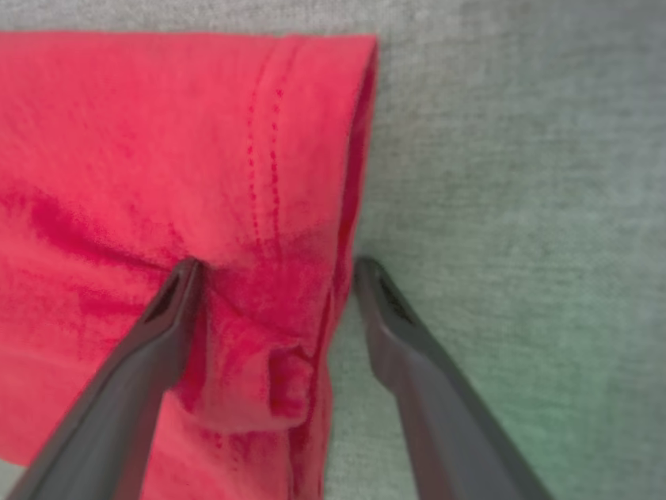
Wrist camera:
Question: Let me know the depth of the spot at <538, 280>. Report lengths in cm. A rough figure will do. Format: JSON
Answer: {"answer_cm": 8}

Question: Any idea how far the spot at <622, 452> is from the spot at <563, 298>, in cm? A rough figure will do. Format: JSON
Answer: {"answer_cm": 4}

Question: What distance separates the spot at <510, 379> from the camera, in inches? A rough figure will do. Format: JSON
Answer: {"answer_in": 4}

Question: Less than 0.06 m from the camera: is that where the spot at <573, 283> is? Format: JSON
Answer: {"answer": false}

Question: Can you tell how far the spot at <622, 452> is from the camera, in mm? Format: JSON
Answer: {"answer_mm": 90}

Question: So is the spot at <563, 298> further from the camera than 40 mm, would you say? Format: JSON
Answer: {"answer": true}

